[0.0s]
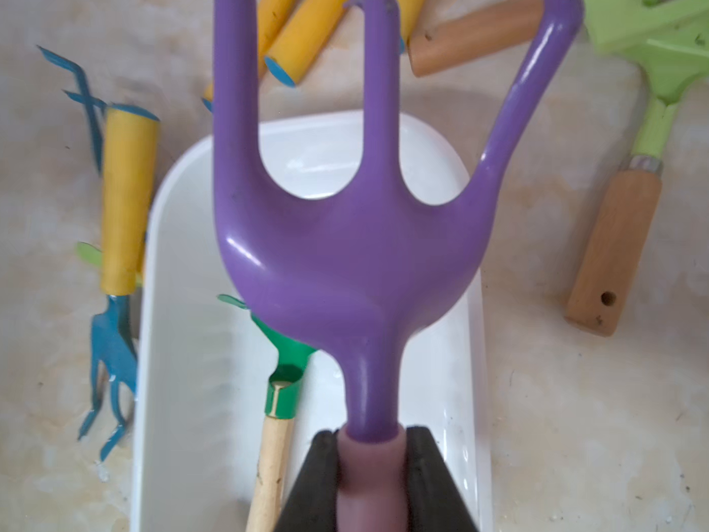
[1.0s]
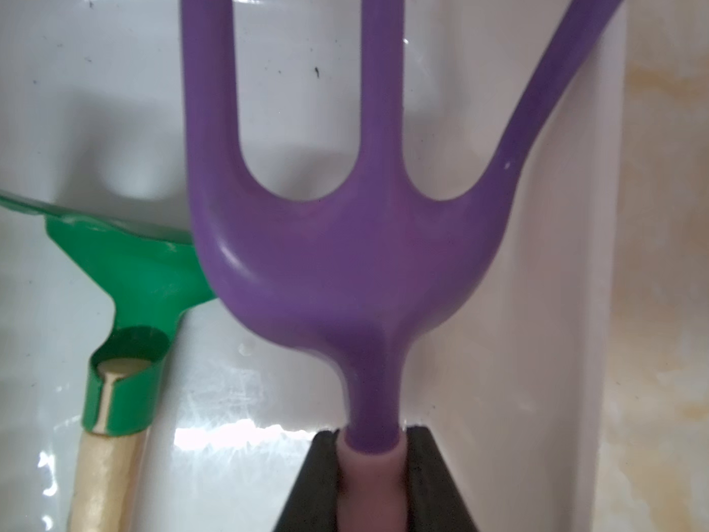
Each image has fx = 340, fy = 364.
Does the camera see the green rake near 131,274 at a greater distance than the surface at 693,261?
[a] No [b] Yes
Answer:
[a]
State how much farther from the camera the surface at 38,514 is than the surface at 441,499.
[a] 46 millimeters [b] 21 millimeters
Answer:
[a]
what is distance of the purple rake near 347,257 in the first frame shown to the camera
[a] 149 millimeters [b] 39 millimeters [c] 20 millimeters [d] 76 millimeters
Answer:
[d]
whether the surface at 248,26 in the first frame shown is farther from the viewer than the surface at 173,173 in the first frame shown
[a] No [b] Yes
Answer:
[a]
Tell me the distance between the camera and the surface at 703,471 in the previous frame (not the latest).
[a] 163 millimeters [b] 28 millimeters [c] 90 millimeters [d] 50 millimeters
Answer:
[a]
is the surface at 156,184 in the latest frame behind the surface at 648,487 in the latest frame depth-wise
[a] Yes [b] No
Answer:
[b]
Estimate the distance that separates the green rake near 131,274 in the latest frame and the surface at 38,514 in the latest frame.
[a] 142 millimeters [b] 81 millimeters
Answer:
[b]
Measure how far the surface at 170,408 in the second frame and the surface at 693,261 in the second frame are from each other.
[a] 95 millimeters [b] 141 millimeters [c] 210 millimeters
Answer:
[c]
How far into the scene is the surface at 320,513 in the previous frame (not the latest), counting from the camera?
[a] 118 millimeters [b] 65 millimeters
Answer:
[b]
